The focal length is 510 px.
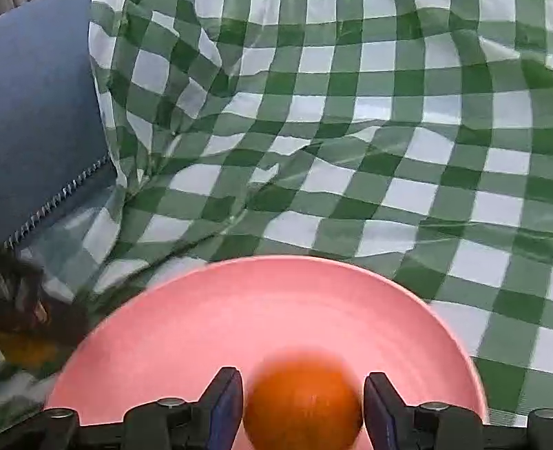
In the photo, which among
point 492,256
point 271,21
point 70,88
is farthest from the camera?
point 271,21

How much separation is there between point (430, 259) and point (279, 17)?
0.315 meters

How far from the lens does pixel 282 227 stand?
1.105ft

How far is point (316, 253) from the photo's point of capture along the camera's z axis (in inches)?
12.35

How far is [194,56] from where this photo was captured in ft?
1.487

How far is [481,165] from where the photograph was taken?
1.171ft

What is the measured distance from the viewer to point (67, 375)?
0.751 ft

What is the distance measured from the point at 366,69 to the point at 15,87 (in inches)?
11.80

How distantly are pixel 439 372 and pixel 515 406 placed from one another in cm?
4.2

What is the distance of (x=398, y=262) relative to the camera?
29.9 cm

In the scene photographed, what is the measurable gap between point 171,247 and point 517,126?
0.913 feet

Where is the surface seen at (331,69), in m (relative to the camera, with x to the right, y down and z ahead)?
(0.050, -0.146, 0.467)

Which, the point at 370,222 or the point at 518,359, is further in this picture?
the point at 370,222

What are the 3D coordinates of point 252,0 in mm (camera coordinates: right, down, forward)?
(-26, -228, 487)

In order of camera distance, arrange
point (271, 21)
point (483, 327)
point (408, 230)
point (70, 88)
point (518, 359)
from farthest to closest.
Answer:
point (271, 21), point (70, 88), point (408, 230), point (483, 327), point (518, 359)

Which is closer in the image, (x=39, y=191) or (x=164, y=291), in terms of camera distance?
(x=164, y=291)

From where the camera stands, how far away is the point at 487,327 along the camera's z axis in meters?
0.249

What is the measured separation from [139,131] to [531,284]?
1.017ft

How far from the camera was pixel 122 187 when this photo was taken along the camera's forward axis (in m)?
0.346

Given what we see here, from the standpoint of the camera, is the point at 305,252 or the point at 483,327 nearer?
the point at 483,327

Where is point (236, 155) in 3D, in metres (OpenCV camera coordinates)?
(-0.032, -0.056, 0.409)

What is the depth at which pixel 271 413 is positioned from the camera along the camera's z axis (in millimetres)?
119

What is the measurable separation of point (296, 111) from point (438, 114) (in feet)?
0.415
